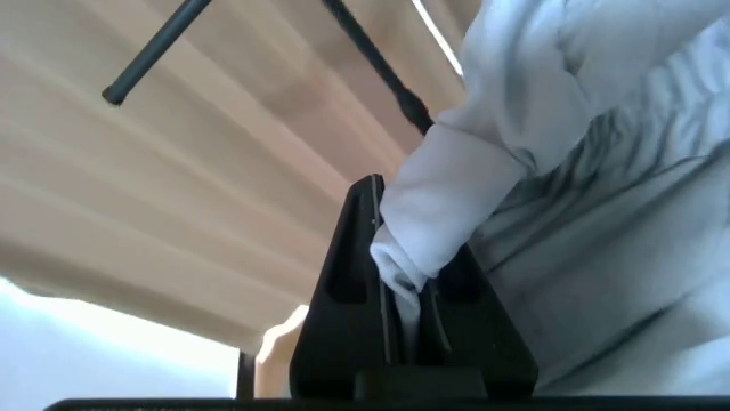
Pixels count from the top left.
Input: Let me know whether point <47, 21> is farther from the camera than 51 in.
(a) No
(b) Yes
Output: (a)
Input: How far off is point <164, 137> from whoever took this picture?
(a) 66.2 in
(b) 31.5 in
Output: (b)
Input: Report the depth value at point <156, 249>.
(a) 18.4 in
(b) 42.4 in
(c) 27.9 in
Output: (b)
Input: Need to know if point <73, 348> is further from the camera than point <168, 196>.
(a) Yes
(b) No
Output: (a)
Input: How far does point <156, 190> lie from the point of view of this shot?
(a) 23.7 in
(b) 53.6 in
(c) 15.7 in
(d) 35.6 in
Output: (d)
Input: I want to know how far point <156, 190> is from point <73, 348>.
(a) 28.7 in
(b) 13.1 in
Output: (a)
Input: So how far away from us is point <32, 187> in this picture?
(a) 34.1 in
(b) 67.0 in
Output: (a)
Input: How distant is point <156, 249> from point <164, 137>?
(a) 41.7 in
(b) 26.4 in
(c) 16.7 in
(d) 10.6 in
Output: (c)
